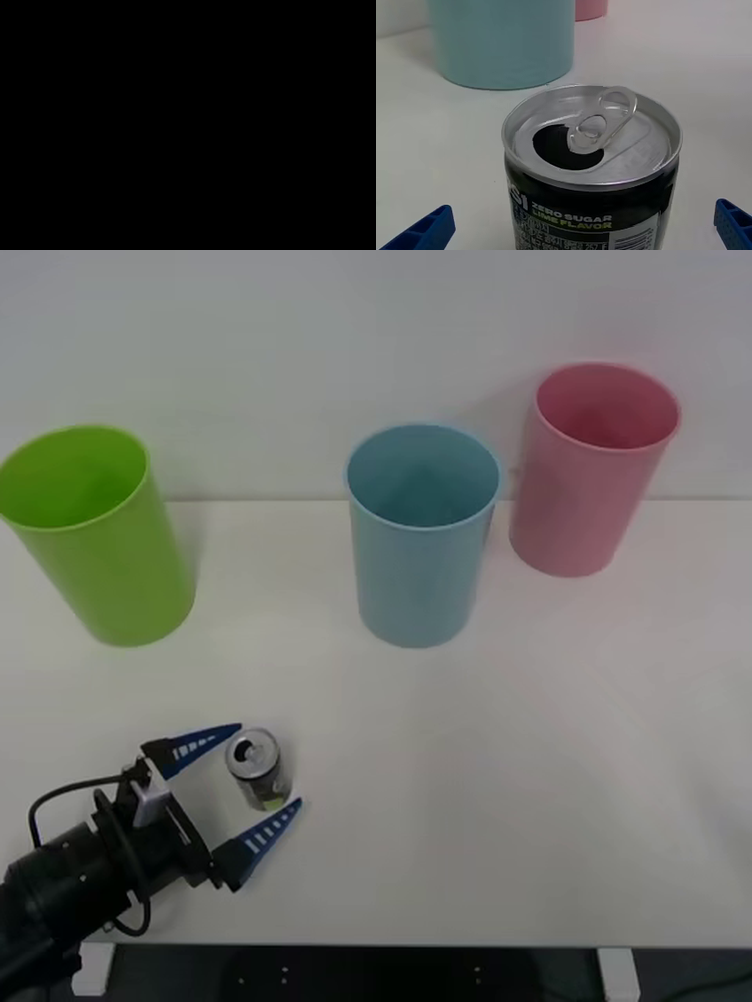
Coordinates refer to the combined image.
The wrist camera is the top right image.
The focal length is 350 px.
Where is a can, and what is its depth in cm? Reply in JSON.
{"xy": [592, 231], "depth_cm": 9.1}
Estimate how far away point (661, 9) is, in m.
0.62
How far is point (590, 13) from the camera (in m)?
0.56
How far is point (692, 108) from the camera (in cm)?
31.8
